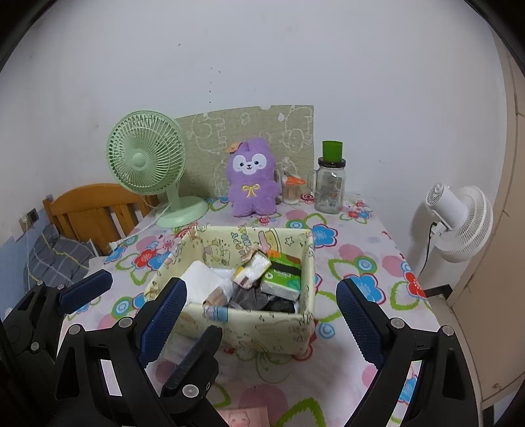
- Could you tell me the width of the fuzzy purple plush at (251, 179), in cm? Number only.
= 12.4
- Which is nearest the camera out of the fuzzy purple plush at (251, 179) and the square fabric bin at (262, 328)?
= square fabric bin
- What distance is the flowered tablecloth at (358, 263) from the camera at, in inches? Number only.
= 13.7
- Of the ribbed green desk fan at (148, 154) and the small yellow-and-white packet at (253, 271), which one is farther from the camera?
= ribbed green desk fan
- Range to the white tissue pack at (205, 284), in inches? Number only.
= 10.5
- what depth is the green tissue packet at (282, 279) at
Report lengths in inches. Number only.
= 10.0
